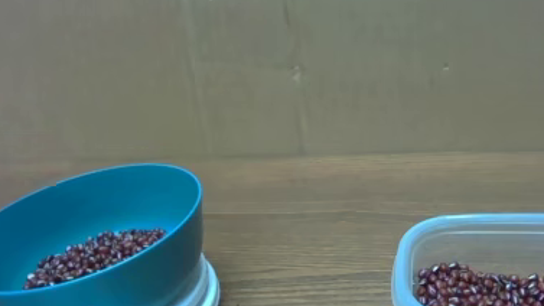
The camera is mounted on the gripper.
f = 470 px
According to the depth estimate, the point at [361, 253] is 423 mm from the camera.
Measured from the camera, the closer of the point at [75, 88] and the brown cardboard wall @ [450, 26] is the brown cardboard wall @ [450, 26].
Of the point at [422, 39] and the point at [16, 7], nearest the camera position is the point at [422, 39].
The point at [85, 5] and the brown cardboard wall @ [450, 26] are 481 mm apart.
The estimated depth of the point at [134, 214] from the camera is 432 mm.
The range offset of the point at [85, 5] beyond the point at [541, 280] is 368 mm.
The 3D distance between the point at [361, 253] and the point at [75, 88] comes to 510 mm.
